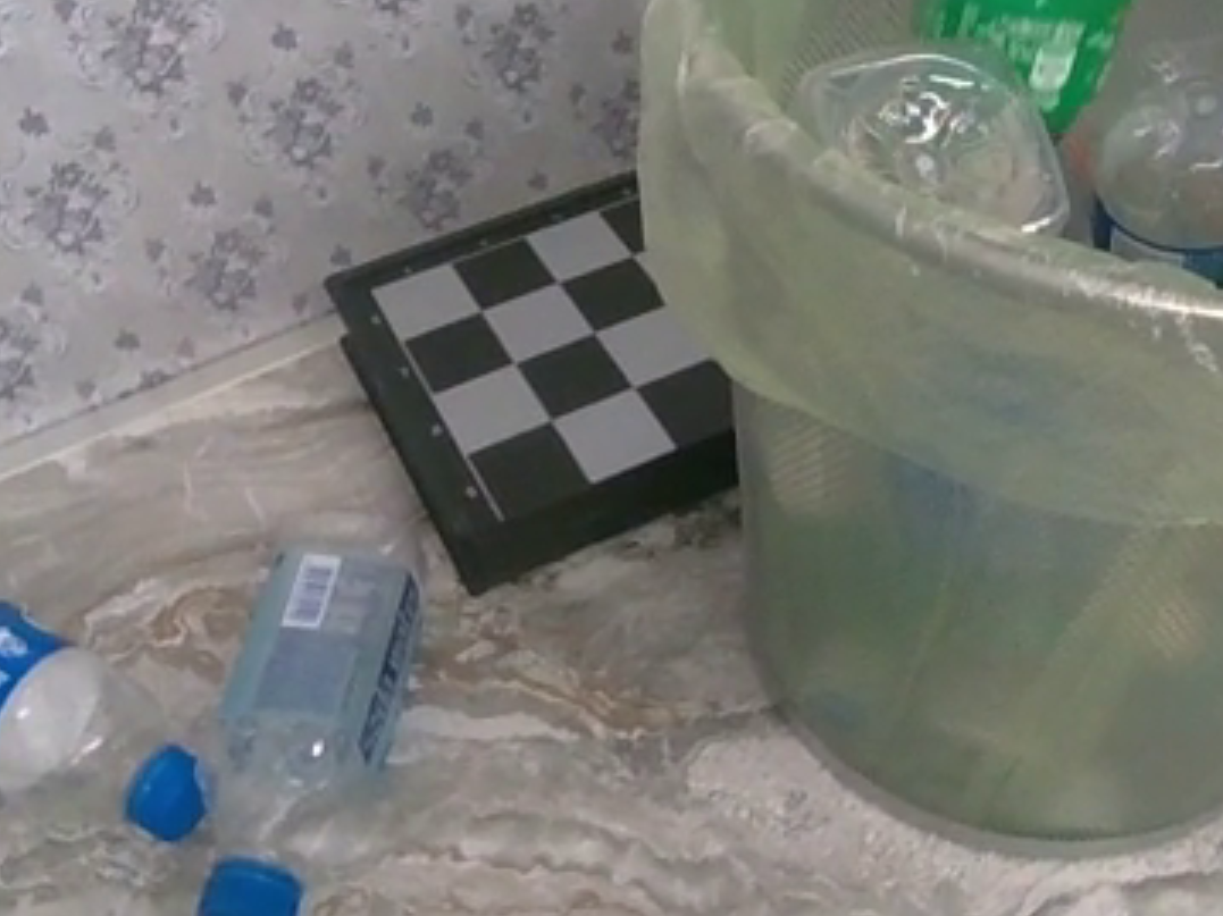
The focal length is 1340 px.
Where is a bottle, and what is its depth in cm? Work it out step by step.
Location: (318, 679)
Edges: (223, 705), (382, 758)
Size in pixels = √((382 - 223)² + (758 - 705)²) = 168 px
Physical size ≈ 5.9 cm
Distance from the camera = focal length · physical size / size in pixels = 1340 · 5.9 / 168 = 47.1 cm
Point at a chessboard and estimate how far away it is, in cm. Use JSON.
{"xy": [553, 406], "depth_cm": 58.3}
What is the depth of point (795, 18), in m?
0.421
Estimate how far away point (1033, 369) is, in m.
0.280
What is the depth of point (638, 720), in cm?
51.9
